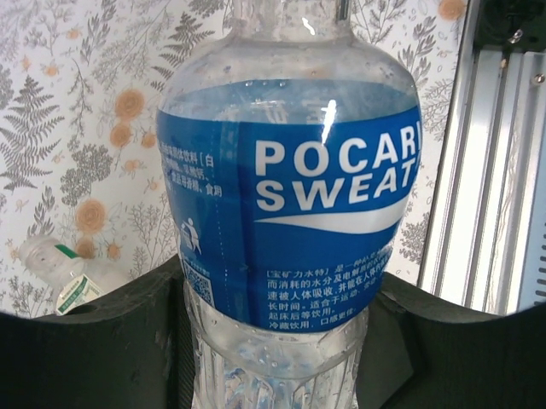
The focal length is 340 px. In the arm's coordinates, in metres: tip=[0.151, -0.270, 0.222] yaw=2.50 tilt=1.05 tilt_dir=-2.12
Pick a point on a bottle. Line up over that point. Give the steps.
Bottle: at (290, 196)
Where the gripper would land: (272, 247)
Gap right in the picture ≈ 0.020 m
Gap up in the picture ≈ 0.005 m
Picture right, in the arm's axes = (cos(yaw), sin(yaw)) = (cos(2.50), sin(2.50)) = (-0.801, 0.598)
Picture up, in the arm's axes = (-sin(yaw), cos(yaw)) = (-0.598, -0.801)
Move = gap right · picture right + gap up · picture up = 0.020 · (-0.801, 0.598) + 0.005 · (-0.598, -0.801) = (-0.019, 0.008) m
New position = tip + move = (0.151, -0.270) + (-0.019, 0.008) = (0.132, -0.262) m
Distance to move = √((-0.019)² + 0.008²) = 0.021 m
Lined up before moving (within 0.02 m)? 0.021 ≥ 0.02, so no
